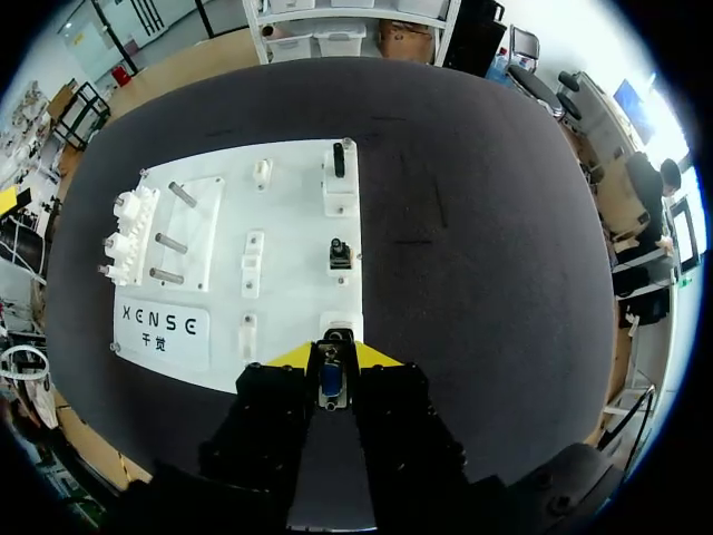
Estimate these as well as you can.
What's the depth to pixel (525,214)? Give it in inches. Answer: 8.6 in
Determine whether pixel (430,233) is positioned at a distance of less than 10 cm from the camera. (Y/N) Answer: N
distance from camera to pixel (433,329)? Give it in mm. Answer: 191 mm
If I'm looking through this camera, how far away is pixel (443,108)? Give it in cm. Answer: 25.6 cm
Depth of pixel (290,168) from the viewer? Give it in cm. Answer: 22.0 cm
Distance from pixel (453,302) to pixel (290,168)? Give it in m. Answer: 0.203 m
